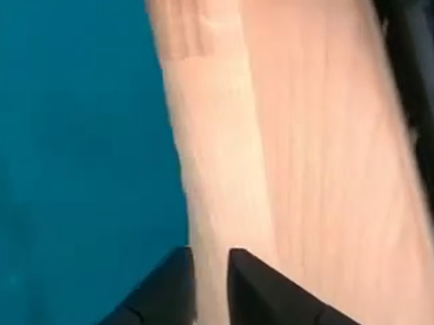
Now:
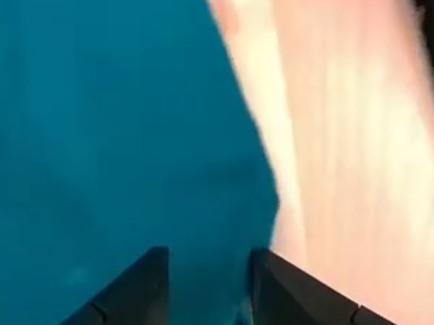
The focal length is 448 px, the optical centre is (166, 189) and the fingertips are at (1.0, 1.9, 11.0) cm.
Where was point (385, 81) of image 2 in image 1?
[349, 90]
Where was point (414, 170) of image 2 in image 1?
[376, 168]
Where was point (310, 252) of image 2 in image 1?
[279, 251]
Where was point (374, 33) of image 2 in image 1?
[338, 51]
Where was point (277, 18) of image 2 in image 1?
[248, 40]
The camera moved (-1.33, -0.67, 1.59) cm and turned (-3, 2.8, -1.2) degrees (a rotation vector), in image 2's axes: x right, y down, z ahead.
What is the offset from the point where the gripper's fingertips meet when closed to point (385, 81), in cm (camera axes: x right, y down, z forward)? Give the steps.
Match in image 1: (349, 90)
Lens distortion: small
Without the rotation = (349, 90) rotated by (3, -2.8, 1.2) degrees = (328, 71)
Shift in x = 328 − 385 = -57 px
Pixels from centre = 328 − 166 = 162 px
Depth = (focal length × move right − pixels from centre × move ahead) ÷ shift = (448 × (-1.33) − 162 × 1.59) ÷ (-57) = (-595.84 − 257.58) ÷ (-57) = -853.42 ÷ (-57) = 15.0 cm
Right of the camera = (x − centre x) × depth ÷ focal length = (385 − 166) × 15.0 ÷ 448 = 7.3 cm
Down from the camera = (y − centre y) × depth ÷ focal length = (81 − 189) × 15.0 ÷ 448 = -3.6 cm
Offset = (right, down, depth) − fingertips = (7.3, -3.6, 15.0) − (1.0, 1.9, 11.0) = (6.3, -5.5, 4.0) cm
Between the fingers? no
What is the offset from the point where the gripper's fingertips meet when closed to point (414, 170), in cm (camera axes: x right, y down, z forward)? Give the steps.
Match in image 1: (376, 168)
Lens distortion: small
Without the rotation = (376, 168) rotated by (3, -2.8, 1.2) degrees = (351, 149)
Shift in x = 351 − 414 = -63 px
Pixels from centre = 351 − 166 = 185 px
Depth = (focal length × move right − pixels from centre × move ahead) ÷ shift = (448 × (-1.33) − 185 × 1.59) ÷ (-63) = (-595.84 − 294.15) ÷ (-63) = -889.99 ÷ (-63) = 14.1 cm
Right of the camera = (x − centre x) × depth ÷ focal length = (414 − 166) × 14.1 ÷ 448 = 7.8 cm
Down from the camera = (y − centre y) × depth ÷ focal length = (170 − 189) × 14.1 ÷ 448 = -0.6 cm
Offset = (right, down, depth) − fingertips = (7.8, -0.6, 14.1) − (1.0, 1.9, 11.0) = (6.8, -2.5, 3.1) cm
Between the fingers? no
